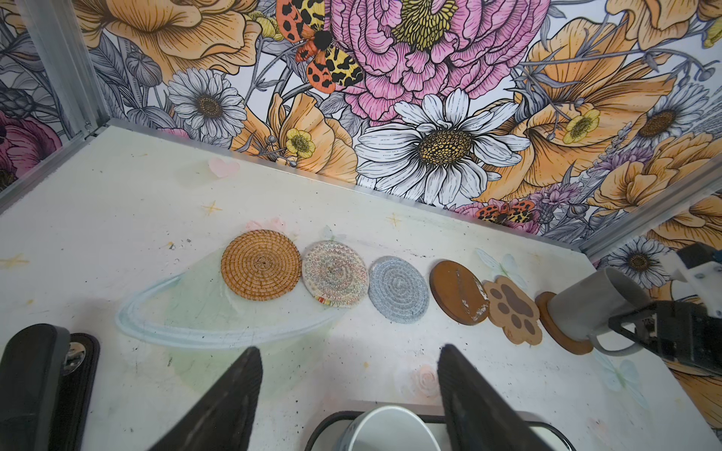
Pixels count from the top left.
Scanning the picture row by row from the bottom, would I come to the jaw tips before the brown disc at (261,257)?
Yes.

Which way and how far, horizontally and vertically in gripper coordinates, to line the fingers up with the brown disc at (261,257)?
Left 12.6 cm / down 12.4 cm.

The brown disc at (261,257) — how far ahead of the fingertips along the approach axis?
24.1 cm.

